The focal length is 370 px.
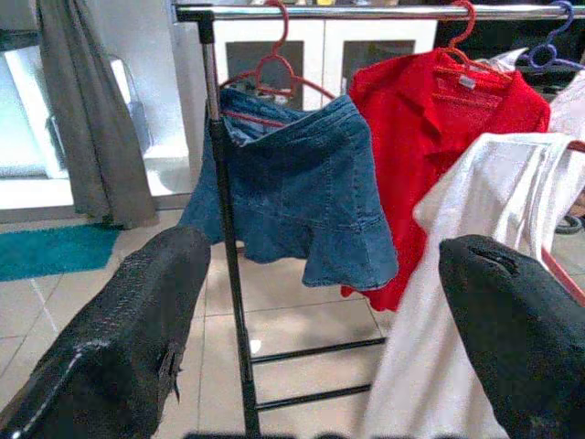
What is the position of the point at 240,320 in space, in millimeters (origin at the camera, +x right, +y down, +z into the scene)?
(-124, 220, 837)

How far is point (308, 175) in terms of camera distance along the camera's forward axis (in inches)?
24.30

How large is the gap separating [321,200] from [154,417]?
1.847ft

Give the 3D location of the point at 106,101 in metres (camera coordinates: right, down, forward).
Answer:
(-0.642, -0.411, 1.248)

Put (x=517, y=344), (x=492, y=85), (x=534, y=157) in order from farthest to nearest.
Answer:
(x=492, y=85) > (x=534, y=157) > (x=517, y=344)

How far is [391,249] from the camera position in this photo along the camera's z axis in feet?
2.057

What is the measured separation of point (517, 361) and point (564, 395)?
0.010m

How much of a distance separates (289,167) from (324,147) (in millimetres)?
79

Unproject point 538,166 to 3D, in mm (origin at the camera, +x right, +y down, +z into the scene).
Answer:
(233, -54, 354)

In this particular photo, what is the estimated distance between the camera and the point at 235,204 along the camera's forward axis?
2.386 ft

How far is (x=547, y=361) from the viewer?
63 millimetres

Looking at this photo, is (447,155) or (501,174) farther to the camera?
(447,155)

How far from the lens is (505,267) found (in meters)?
0.078

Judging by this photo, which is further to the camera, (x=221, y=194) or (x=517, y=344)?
(x=221, y=194)

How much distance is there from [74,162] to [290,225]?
1.039 metres

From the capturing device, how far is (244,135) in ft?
2.109

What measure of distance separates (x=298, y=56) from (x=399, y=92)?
0.493 m

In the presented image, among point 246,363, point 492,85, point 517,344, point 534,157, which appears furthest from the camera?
point 246,363

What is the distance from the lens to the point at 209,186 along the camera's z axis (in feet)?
2.377

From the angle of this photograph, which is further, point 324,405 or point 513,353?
point 324,405

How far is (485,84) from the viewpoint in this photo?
61.0 centimetres

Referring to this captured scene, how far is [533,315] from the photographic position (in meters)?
0.066
